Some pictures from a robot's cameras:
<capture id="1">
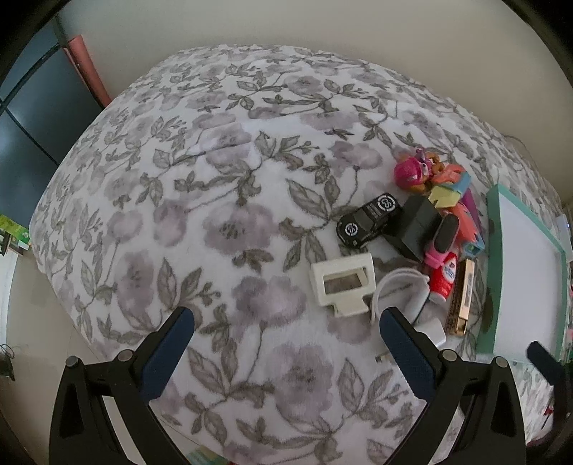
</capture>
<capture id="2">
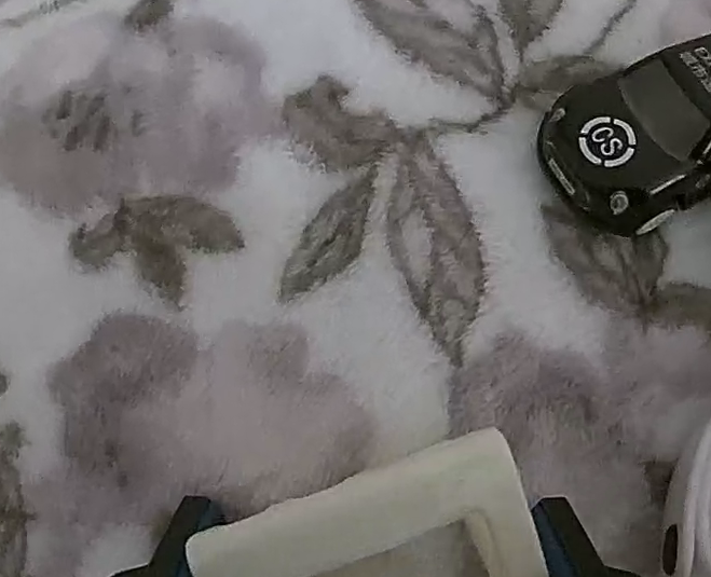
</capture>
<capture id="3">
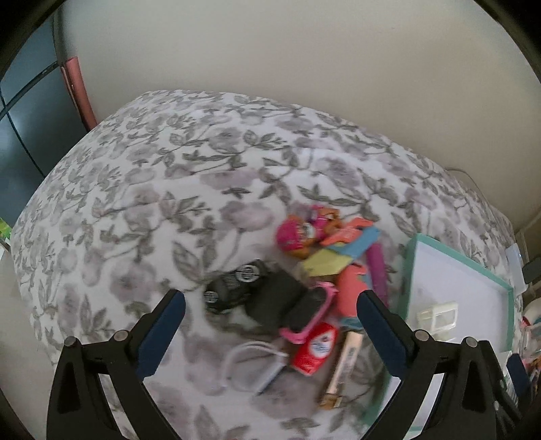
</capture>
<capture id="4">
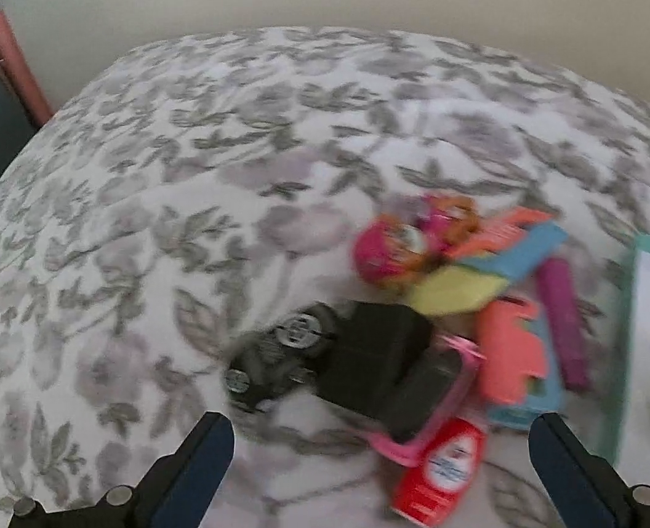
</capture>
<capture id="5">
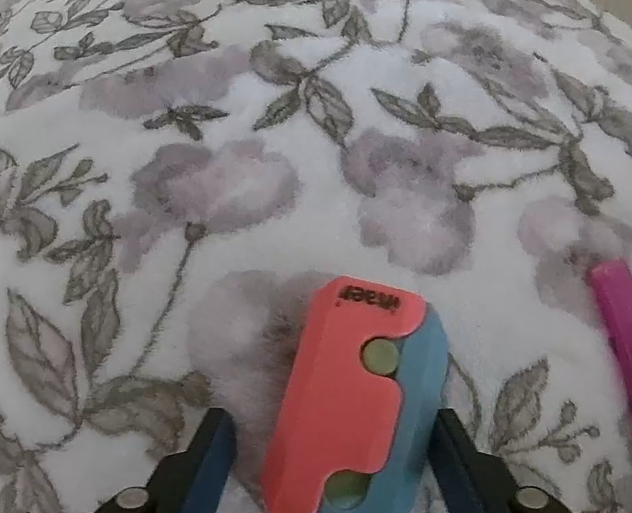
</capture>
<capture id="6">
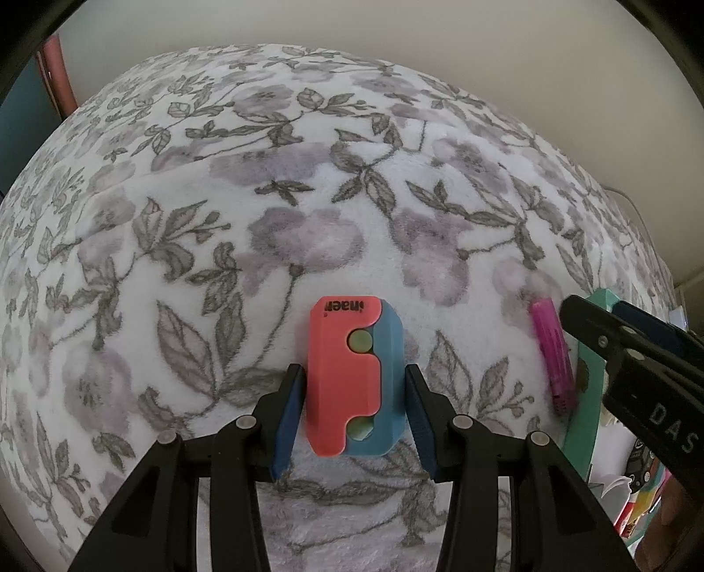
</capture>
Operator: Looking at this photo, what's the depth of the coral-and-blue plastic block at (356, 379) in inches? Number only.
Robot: 4.2
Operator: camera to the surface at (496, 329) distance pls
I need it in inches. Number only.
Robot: 5.8
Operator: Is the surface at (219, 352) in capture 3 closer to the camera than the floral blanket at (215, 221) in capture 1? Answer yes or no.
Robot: Yes
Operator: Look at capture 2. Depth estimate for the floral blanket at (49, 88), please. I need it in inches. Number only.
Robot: 5.9
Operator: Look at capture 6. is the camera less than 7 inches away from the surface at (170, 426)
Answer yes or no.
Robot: Yes
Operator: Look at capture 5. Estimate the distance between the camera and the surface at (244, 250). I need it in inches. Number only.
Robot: 5.7
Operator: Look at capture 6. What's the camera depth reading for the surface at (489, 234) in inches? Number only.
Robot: 6.7
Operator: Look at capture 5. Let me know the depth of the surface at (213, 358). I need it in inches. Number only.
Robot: 5.1
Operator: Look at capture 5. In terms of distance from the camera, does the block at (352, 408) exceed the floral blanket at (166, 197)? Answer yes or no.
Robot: No
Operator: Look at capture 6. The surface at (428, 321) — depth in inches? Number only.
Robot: 5.6
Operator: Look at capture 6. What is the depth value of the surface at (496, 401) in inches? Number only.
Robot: 5.2
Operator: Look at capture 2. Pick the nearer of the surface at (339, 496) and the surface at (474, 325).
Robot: surface at (339, 496)
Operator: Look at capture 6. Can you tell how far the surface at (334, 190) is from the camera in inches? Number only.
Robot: 6.5
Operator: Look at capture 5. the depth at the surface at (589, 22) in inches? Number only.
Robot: 9.4
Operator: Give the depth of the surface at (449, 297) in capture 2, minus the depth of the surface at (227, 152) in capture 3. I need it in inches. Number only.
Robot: -7.4
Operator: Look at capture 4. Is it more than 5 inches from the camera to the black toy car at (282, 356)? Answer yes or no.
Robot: Yes
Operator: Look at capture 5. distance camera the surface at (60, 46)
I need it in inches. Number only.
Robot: 8.4
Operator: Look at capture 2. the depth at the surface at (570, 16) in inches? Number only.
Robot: 6.0
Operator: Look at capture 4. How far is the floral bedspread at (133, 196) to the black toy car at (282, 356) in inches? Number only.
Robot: 8.8
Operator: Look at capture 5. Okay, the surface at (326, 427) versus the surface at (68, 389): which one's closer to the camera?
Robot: surface at (326, 427)
